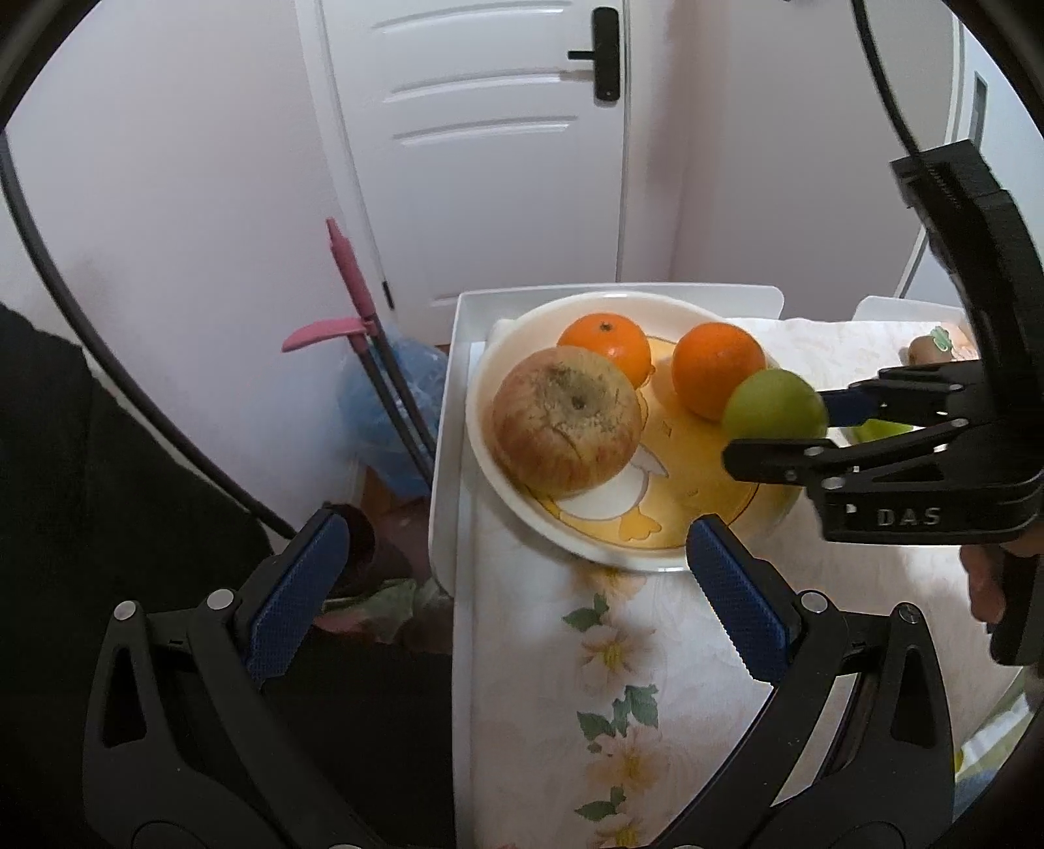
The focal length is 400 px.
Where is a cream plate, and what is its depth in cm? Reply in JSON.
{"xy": [628, 523], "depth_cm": 19.1}
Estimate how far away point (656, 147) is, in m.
0.903
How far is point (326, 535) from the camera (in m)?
0.093
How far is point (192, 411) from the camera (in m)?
0.464
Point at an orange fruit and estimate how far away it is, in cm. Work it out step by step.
Pixel: (607, 334)
Endpoints: (575, 321), (651, 364)
Size in the image = √((651 - 575)² + (364 - 321)²) = 87 px
Real size ≈ 5.2 cm
Distance = focal length × real size / size in the image = 400 × 5.2 / 87 = 23.9 cm
